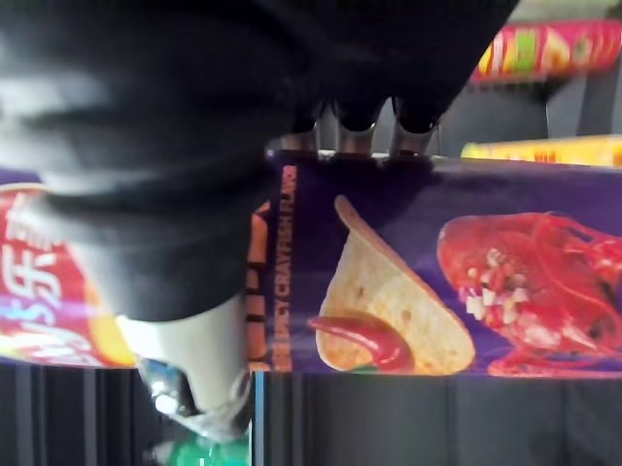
Depth of the surface at x=570, y=185 from the viewer?
=> 0.084 m
The surface at x=362, y=244 is how far from the camera?
=> 0.081 m
distance from the surface at x=302, y=257 to the surface at x=522, y=209?
=> 0.063 m
is the camera less than 0.05 m away from the surface at x=238, y=399
=> Nope
Please report the distance between the lens and the surface at x=186, y=361.
=> 0.065 m
